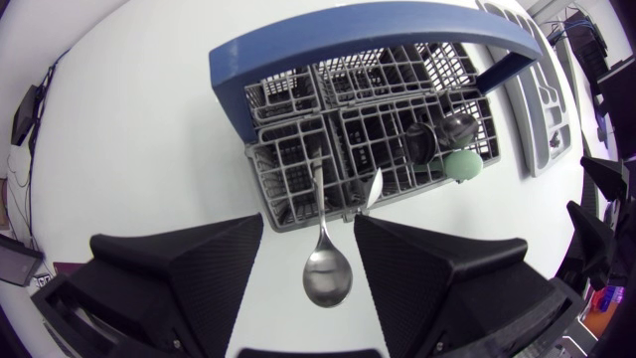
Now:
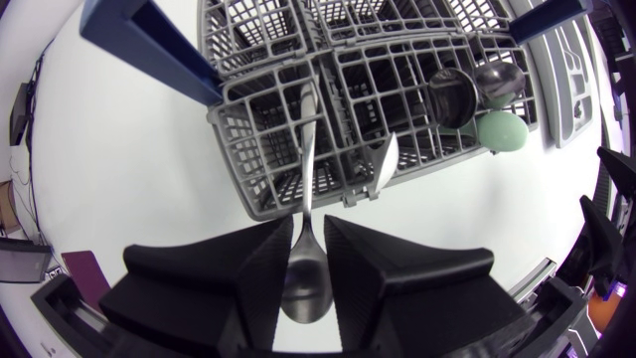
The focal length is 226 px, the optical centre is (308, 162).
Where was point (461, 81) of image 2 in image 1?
[424, 131]
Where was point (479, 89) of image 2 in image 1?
[445, 134]
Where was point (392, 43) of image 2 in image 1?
[380, 104]
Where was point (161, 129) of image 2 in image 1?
[179, 157]
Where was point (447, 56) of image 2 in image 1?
[423, 110]
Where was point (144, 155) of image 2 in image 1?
[160, 178]
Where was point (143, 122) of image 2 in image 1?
[162, 149]
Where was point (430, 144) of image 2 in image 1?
[407, 177]
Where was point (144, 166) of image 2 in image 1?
[159, 188]
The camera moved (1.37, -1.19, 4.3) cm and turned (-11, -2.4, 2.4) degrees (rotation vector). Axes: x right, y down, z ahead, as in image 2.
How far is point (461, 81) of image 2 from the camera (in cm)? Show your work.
In image 1: (424, 131)
Lens distortion: too large to triangulate
Depth by eye ≈ 7.2 cm
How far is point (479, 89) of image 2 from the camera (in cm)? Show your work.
In image 1: (445, 134)
Lens distortion: too large to triangulate
Depth by eye ≈ 9.6 cm
